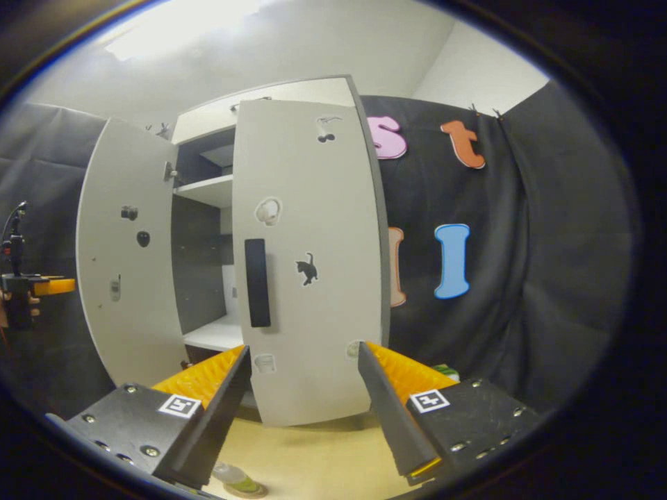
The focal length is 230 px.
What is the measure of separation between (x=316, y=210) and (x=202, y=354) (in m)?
0.551

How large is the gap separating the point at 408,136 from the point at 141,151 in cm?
89.7

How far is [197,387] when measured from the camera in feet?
0.250

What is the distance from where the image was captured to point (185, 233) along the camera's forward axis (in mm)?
497

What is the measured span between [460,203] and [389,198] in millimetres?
304

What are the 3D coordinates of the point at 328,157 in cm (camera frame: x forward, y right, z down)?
(38.1, -0.4, -19.4)

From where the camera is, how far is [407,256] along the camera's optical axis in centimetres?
77.8

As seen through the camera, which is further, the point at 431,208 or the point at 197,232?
the point at 431,208

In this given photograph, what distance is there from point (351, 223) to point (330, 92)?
39.9cm

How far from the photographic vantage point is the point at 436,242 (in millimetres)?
778

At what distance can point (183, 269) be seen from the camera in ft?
1.572

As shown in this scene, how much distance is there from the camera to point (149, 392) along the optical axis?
51 millimetres

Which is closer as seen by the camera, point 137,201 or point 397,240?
point 137,201

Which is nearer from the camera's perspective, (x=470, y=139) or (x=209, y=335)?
(x=209, y=335)

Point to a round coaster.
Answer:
[246,489]

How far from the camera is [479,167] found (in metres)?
0.760

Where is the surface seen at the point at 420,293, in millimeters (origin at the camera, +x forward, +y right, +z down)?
(785, 330, 180)

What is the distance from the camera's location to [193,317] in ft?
1.630
